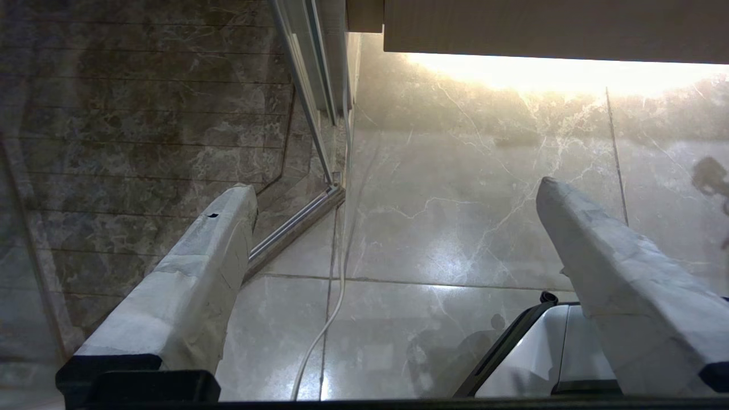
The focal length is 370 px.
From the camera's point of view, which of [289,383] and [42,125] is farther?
[42,125]

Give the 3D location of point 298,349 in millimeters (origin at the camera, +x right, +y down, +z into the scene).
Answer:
(-103, 229, 595)

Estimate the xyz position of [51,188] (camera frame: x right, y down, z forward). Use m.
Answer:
(-0.555, -0.033, 0.657)

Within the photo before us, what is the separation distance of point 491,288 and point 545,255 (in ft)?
0.38

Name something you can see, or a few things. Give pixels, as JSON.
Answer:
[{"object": "white cable", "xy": [342, 294]}]

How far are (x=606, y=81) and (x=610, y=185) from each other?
0.763 feet

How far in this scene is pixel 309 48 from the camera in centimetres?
47.1

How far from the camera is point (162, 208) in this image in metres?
0.65

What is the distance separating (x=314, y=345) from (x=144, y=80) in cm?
61.0

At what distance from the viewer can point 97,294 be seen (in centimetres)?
60.3

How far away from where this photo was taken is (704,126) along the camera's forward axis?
2.464 ft

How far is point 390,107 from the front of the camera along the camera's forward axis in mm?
737

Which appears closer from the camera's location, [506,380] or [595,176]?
[506,380]

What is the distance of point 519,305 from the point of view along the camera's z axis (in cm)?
63.0

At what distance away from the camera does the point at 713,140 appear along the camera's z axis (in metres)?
0.74

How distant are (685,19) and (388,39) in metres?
0.42

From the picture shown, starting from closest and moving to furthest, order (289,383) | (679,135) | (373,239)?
(289,383) < (373,239) < (679,135)

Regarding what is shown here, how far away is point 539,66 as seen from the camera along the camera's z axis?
77.1 cm
